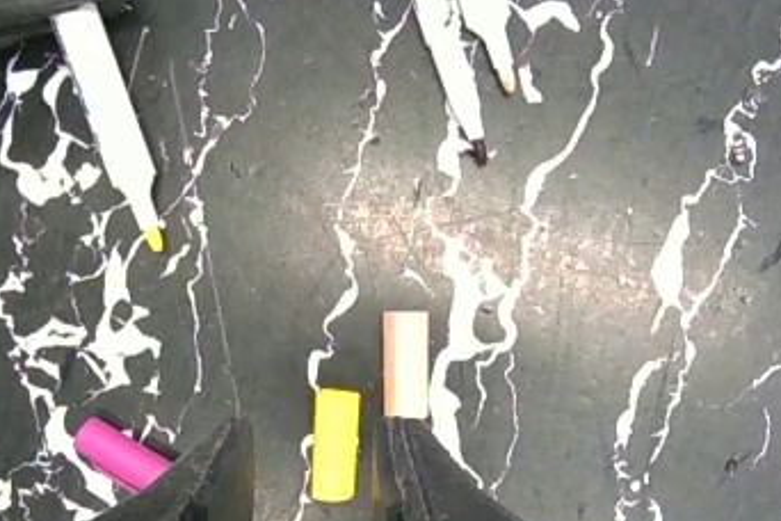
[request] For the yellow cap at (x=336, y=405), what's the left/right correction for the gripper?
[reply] Right 0.3 centimeters.
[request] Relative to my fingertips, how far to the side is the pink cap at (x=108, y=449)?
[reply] Left 6.2 centimeters.
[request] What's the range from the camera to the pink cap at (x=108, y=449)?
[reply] ~25.3 centimeters.
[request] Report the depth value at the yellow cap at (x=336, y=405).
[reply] ~25.0 centimeters.
